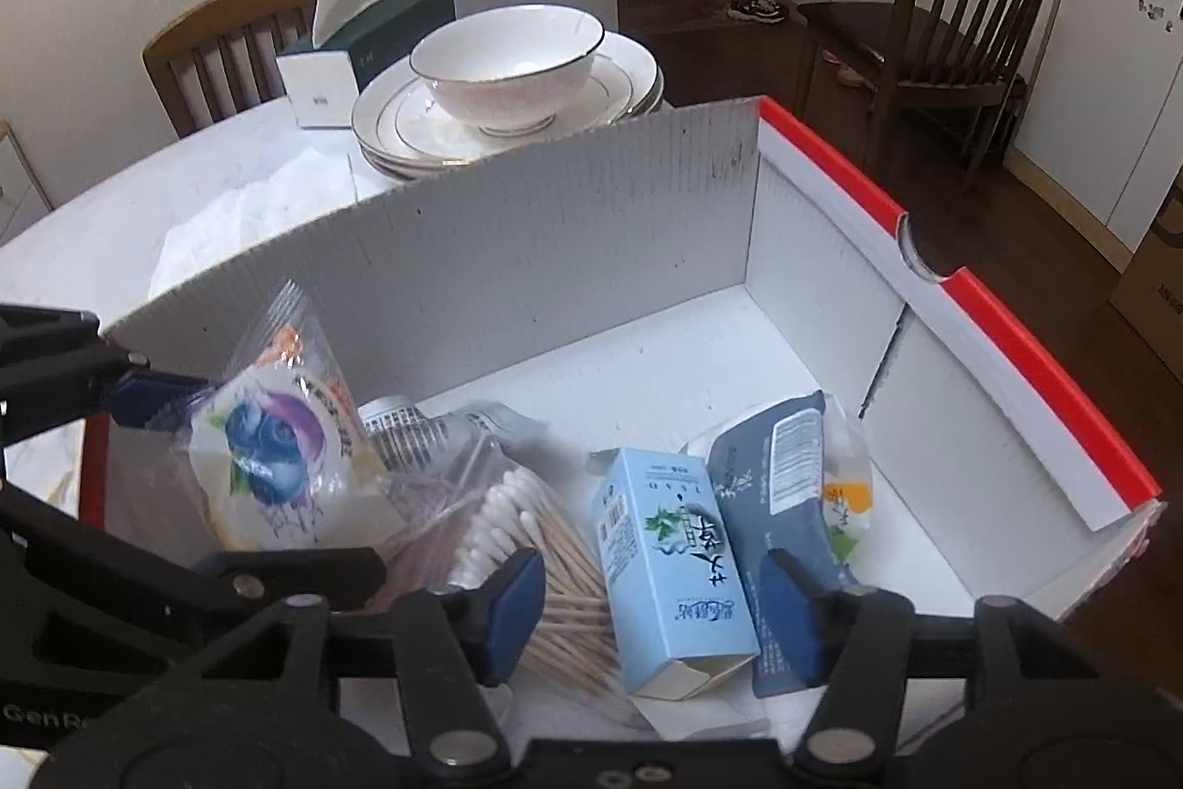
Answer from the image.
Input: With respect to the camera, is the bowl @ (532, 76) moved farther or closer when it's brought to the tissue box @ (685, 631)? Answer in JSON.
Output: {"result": "closer"}
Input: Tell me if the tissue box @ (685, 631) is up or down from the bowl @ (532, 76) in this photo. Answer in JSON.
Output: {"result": "down"}
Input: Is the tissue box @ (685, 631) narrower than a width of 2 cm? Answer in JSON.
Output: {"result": false}
